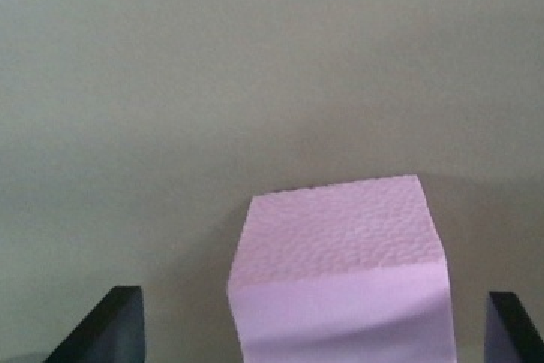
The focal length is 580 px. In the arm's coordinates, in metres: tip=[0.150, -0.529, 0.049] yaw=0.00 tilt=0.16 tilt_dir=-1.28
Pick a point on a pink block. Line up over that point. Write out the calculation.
Pink block: at (339, 290)
Going straight down, the gripper lands at: (315, 320)
Gap right in the picture ~ 0.007 m
Gap up in the picture ~ 0.014 m
Picture right, in the arm's axes = (cos(yaw), sin(yaw)) = (cos(0.00), sin(0.00)) = (1.000, 0.000)
Picture up, in the arm's axes = (-sin(yaw), cos(yaw)) = (0.000, 1.000)
Move = gap right * picture right + gap up * picture up = 0.007 * (1.000, 0.000) + 0.014 * (0.000, 1.000) = (0.007, 0.014) m
Target = tip + move = (0.150, -0.529) + (0.007, 0.014) = (0.157, -0.515) m
Length of the move = sqrt(0.007**2 + 0.014**2) = 0.016 m
Lined up to begin with (within 0.02 m)? 0.016 < 0.02, so yes
